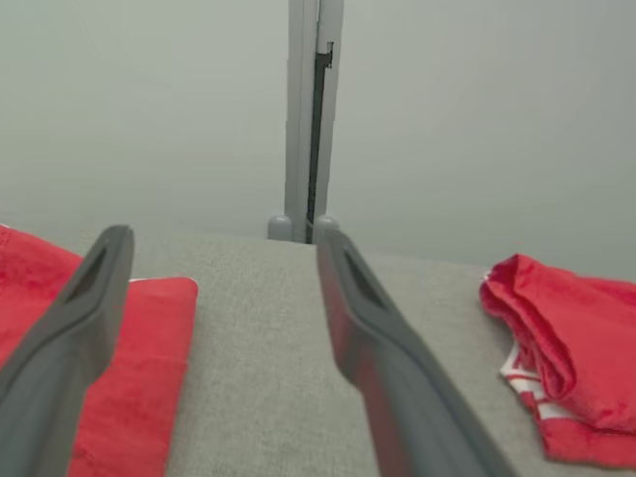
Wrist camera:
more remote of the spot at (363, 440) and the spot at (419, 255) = spot at (419, 255)
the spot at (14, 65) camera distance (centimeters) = 64.9
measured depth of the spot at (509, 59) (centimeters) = 59.1
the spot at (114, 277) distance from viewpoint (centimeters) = 8.4
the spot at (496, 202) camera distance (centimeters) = 68.1
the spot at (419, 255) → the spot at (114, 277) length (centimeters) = 67.8
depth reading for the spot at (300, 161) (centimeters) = 67.5
